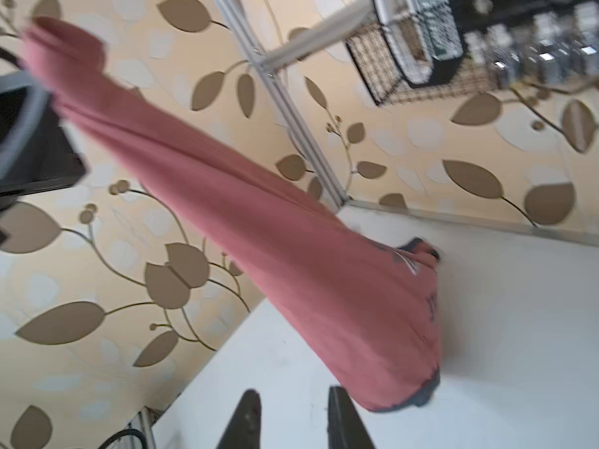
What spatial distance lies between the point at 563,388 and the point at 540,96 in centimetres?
34.3

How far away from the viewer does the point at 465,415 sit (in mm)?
427

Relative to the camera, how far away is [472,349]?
47.8cm

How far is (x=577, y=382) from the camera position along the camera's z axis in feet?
1.279

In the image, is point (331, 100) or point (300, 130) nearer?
point (331, 100)

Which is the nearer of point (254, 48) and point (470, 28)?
point (470, 28)

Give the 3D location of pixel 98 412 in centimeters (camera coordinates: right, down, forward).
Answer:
(-46.4, 40.6, 75.0)

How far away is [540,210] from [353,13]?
1.432ft

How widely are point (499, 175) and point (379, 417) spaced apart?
1.373 feet

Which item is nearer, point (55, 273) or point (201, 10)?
point (55, 273)

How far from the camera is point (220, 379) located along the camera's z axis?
2.380 ft

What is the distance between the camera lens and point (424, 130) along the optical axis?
0.616 m

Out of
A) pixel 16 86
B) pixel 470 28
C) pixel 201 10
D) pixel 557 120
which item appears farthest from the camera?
pixel 201 10

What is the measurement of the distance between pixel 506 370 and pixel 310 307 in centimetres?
32.9

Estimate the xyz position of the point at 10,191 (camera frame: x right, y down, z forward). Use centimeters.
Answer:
(-21.1, -2.3, 23.5)

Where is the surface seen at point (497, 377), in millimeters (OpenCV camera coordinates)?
(259, 188, 439)

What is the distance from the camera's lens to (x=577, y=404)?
0.376 meters

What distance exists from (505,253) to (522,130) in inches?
7.50

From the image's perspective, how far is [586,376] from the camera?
39.0 centimetres

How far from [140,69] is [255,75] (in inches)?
10.78

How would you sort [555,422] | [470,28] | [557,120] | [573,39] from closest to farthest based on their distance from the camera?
[573,39] → [470,28] → [555,422] → [557,120]

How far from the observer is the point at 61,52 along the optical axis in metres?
0.192

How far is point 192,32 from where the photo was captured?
739 millimetres
